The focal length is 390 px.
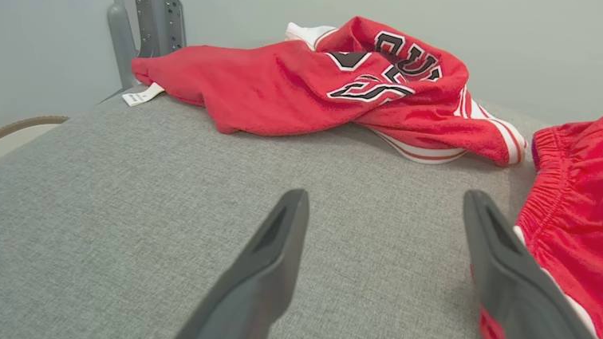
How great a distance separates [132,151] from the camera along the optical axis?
27.9cm

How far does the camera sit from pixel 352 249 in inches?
8.74

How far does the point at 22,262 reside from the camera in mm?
214

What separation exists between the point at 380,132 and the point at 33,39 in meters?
0.538

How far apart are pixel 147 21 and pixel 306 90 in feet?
2.009

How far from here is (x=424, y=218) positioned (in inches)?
9.52

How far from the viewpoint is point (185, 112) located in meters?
0.318

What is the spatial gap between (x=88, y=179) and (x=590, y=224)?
0.956ft

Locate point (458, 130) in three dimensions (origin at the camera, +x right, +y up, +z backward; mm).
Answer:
(116, 30, -274)

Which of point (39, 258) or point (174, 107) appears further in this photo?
point (174, 107)

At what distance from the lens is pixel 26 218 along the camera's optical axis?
235mm

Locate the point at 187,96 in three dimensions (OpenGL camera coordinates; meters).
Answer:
(-0.085, 0.057, -0.320)

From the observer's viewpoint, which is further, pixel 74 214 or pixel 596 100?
pixel 596 100

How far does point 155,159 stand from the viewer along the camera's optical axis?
0.275m

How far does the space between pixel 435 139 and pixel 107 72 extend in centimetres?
65.1

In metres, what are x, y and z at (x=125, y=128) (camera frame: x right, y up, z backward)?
(-0.123, 0.029, -0.301)

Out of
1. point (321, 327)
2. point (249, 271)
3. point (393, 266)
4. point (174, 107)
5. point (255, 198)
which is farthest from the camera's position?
point (174, 107)

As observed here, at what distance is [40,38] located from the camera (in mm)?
605

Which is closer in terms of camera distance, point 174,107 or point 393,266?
point 393,266

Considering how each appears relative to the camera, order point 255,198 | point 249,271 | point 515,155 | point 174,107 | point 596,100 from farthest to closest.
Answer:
point 596,100, point 174,107, point 515,155, point 255,198, point 249,271

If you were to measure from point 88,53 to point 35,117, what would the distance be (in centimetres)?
13.2

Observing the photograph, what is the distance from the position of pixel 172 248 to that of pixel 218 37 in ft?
2.192

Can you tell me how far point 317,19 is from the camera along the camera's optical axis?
71.1cm
